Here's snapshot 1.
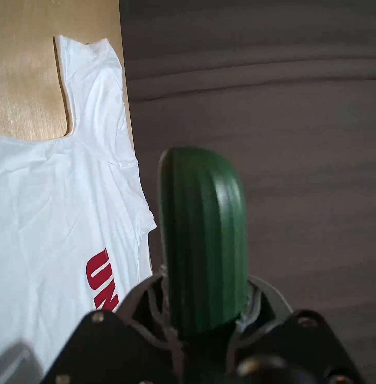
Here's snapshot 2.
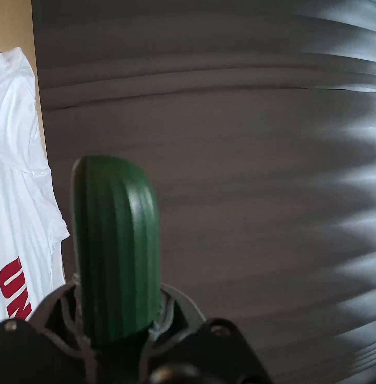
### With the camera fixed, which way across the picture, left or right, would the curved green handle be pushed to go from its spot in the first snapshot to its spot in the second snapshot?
left

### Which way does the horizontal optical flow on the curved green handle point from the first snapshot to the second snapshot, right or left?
left

